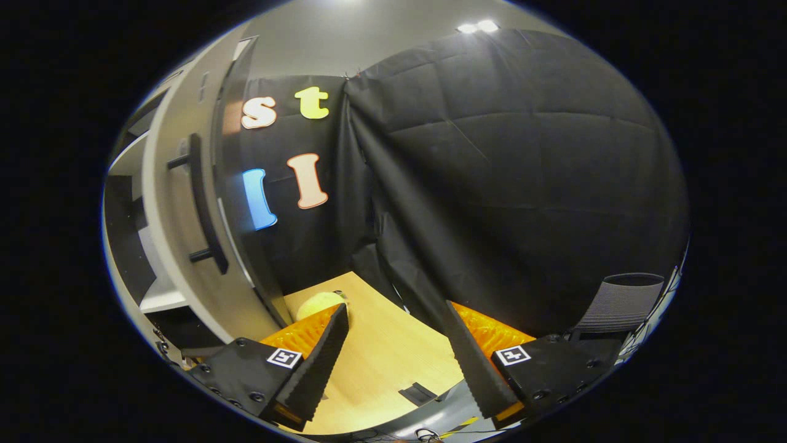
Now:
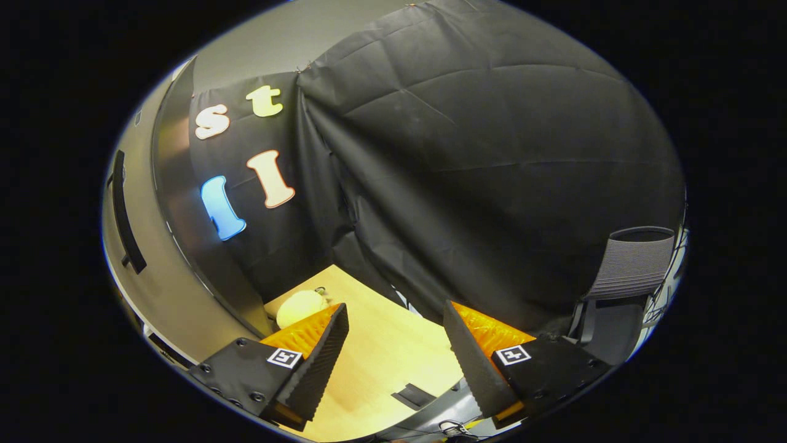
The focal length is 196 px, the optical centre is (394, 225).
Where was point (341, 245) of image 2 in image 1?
[361, 254]
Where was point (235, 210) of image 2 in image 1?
[269, 205]
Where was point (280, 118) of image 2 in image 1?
[324, 123]
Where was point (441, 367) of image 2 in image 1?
[444, 371]
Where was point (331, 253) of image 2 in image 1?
[350, 260]
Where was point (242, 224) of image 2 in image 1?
[273, 218]
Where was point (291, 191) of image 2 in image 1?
[325, 196]
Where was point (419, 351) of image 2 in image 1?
[424, 356]
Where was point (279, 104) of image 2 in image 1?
[325, 109]
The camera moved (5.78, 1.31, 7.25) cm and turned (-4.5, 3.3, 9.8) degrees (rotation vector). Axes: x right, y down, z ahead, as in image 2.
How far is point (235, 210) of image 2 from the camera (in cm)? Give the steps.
Same point in image 1: (269, 205)
Lens distortion: too large to triangulate
Depth ≈ 64.1 cm
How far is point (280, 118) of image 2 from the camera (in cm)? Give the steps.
Same point in image 1: (324, 123)
Lens distortion: too large to triangulate
Depth ≈ 79.0 cm
